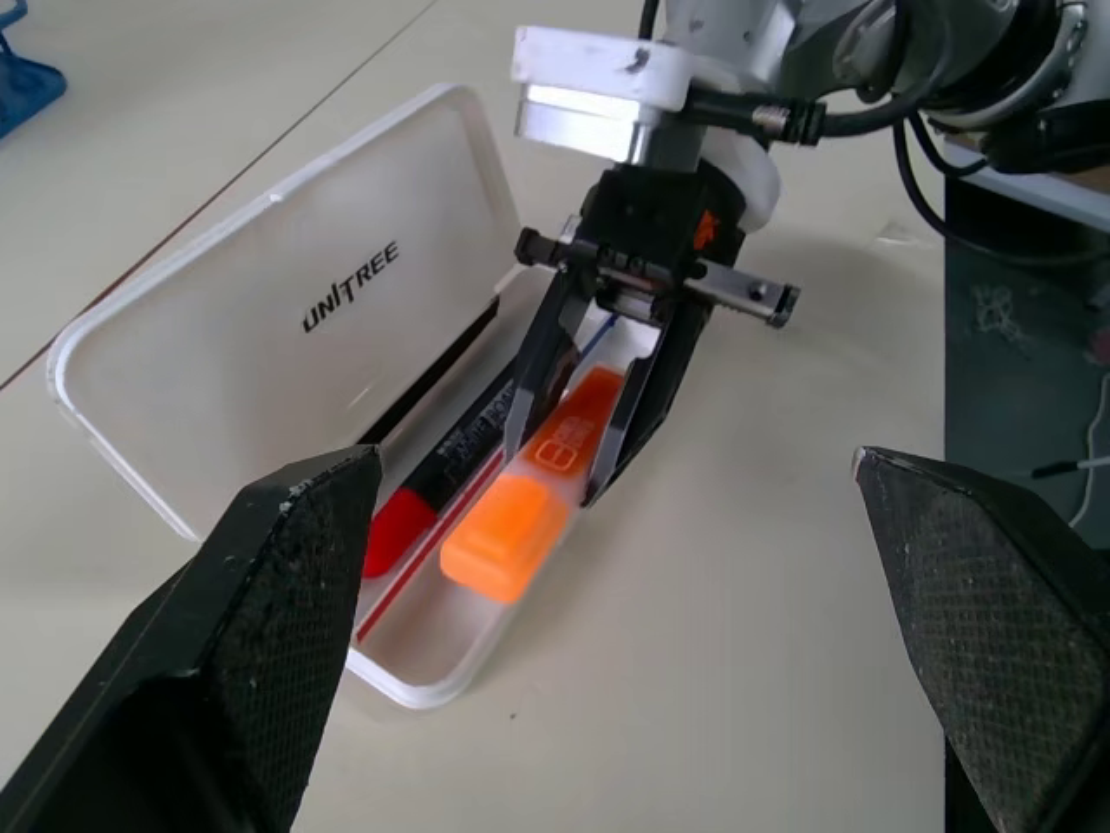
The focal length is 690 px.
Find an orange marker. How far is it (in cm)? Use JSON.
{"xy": [495, 550], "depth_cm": 19.4}
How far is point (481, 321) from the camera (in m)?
0.313
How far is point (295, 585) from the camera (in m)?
0.070
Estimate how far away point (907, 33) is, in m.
0.239
